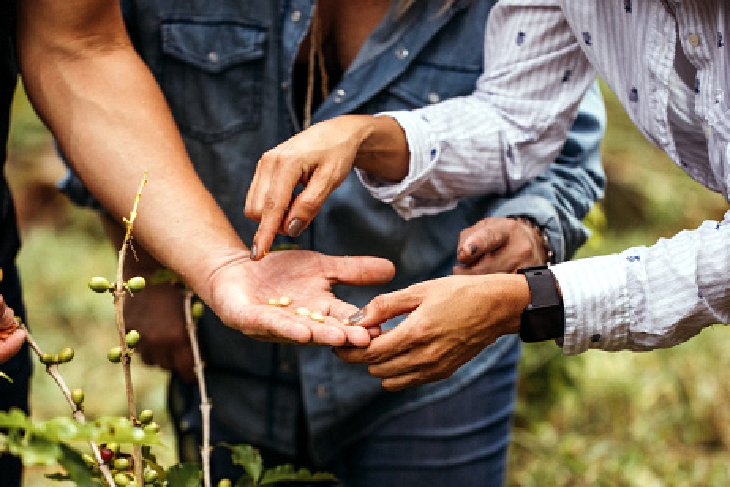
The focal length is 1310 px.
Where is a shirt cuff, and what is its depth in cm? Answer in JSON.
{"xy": [594, 304], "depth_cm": 122.3}
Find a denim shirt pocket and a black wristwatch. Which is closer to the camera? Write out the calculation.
Denim shirt pocket: at (212, 75), depth ≈ 151.3 cm
Black wristwatch: at (542, 305), depth ≈ 122.8 cm
Compare the depths: 122.8 < 151.3
Closer: black wristwatch
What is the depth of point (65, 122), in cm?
137.2
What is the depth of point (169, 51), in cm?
150.9
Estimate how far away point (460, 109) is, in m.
1.417
